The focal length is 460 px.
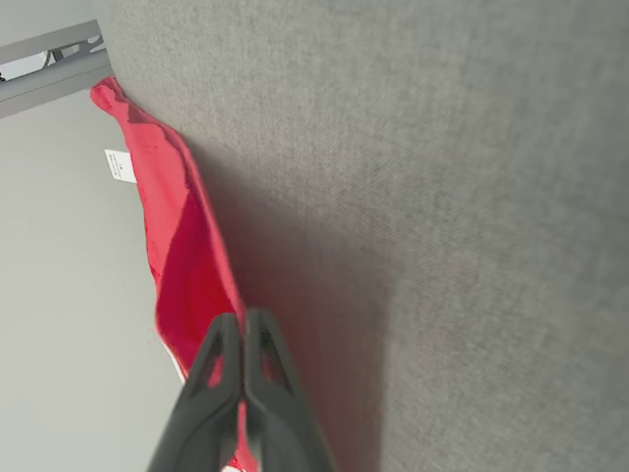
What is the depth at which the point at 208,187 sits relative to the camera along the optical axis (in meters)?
0.159

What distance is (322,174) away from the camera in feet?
0.360

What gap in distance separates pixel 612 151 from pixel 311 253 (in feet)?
0.235

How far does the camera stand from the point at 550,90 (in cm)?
7.0

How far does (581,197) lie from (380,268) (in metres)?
0.044

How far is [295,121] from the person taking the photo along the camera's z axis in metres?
0.111

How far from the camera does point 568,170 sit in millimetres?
72

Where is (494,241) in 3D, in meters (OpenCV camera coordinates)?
(0.029, 0.001, 0.083)

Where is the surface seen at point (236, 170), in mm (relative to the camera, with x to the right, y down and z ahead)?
(-23, -20, 141)

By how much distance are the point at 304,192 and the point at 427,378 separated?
52 mm

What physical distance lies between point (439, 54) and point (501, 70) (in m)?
0.010

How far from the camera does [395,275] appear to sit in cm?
10.6

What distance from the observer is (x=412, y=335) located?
10.7 cm

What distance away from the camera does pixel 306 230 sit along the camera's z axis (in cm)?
12.3

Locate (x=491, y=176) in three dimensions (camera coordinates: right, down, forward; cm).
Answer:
(2.7, -0.9, 7.8)

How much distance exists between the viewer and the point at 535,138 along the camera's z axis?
0.237 ft
